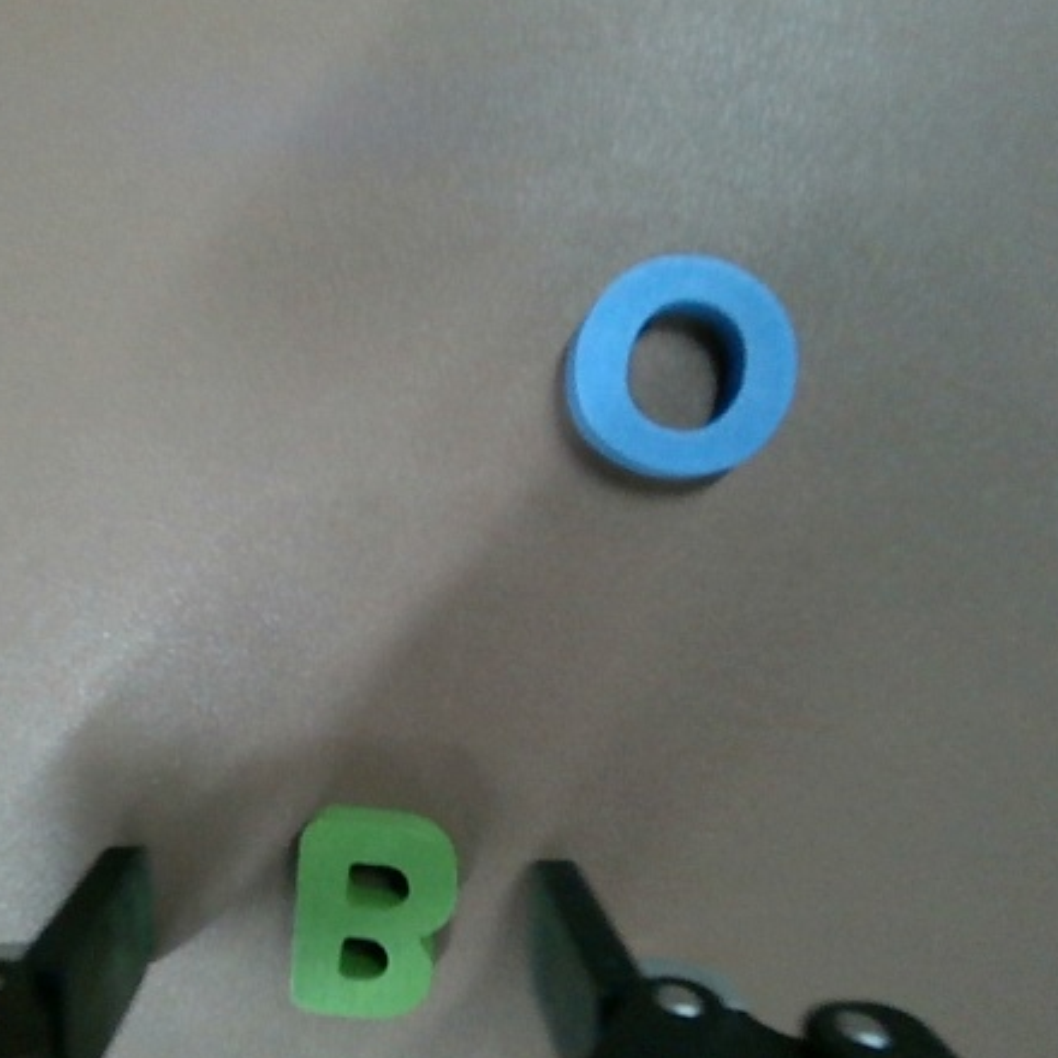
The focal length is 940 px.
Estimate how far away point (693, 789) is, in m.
0.15
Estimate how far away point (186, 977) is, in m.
0.15
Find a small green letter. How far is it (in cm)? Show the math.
Position in the image: (378, 866)
Edge pixels: (369, 1015), (380, 810)
Size in the image = √((380 − 369)² + (1015 − 810)²) = 205 px
True size ≈ 3.2 cm
Depth = focal length × true size ÷ size in the image = 940 × 3.2 ÷ 205 = 14.7 cm
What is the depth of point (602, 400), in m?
0.14
